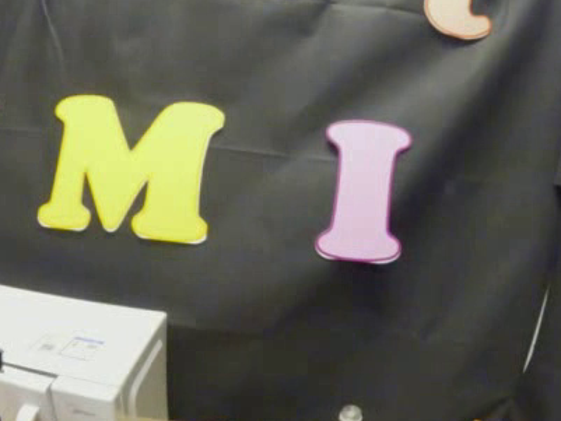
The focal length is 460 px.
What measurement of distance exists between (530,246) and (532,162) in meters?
0.220

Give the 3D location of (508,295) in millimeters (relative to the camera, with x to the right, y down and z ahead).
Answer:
(506, 209, 890)

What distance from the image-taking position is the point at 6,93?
0.804 m

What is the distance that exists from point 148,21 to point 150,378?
79.9 centimetres

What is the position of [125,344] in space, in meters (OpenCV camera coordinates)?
(-0.236, 0.218, 0.612)

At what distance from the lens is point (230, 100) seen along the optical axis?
900mm

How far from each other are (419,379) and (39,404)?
2.546 feet

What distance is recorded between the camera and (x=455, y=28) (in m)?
0.918

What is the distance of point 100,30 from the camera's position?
846 millimetres

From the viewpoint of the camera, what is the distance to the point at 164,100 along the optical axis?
2.901ft

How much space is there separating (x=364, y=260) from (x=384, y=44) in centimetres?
53.9

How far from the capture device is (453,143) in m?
0.892

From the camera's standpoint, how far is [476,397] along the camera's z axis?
0.894 meters

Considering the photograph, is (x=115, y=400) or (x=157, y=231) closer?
(x=115, y=400)

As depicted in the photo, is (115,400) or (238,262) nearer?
(115,400)

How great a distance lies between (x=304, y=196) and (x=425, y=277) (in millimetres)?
322

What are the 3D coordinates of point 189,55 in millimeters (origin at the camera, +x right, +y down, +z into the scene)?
(-198, -373, 884)

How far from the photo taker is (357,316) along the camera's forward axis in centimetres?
89.6

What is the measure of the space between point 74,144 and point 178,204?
0.272 meters

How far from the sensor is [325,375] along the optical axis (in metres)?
0.888
